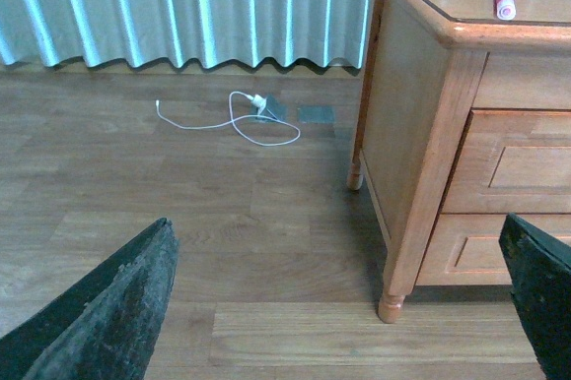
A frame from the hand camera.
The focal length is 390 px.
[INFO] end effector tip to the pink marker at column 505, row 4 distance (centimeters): 36.9
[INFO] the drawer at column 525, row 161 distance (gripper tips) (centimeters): 43.9
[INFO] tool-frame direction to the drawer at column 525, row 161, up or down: down
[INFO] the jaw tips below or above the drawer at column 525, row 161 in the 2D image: below
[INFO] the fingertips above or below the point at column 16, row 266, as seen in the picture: above
